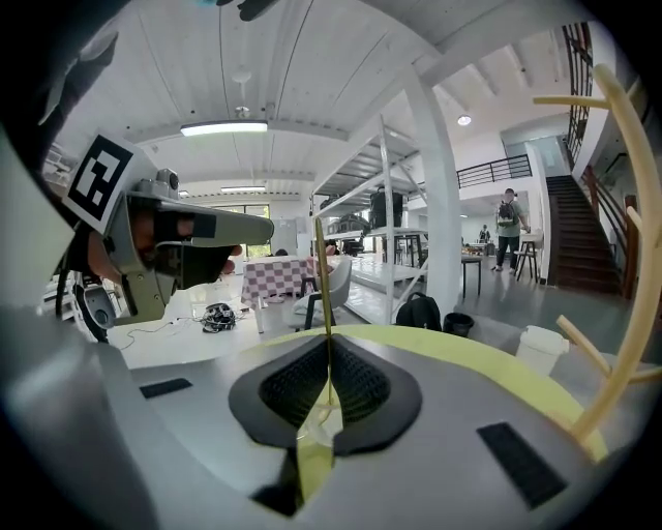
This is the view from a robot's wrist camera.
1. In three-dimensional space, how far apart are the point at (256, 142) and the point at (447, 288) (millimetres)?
3604 millimetres or so.
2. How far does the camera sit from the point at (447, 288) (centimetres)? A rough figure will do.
Close to 117 centimetres.
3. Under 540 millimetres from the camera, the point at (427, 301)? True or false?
false
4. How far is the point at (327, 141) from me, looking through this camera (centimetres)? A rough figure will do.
257 centimetres, roughly.
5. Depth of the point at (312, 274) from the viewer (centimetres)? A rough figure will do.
About 168 centimetres.
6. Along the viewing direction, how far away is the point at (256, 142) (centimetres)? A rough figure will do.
That's 231 centimetres.
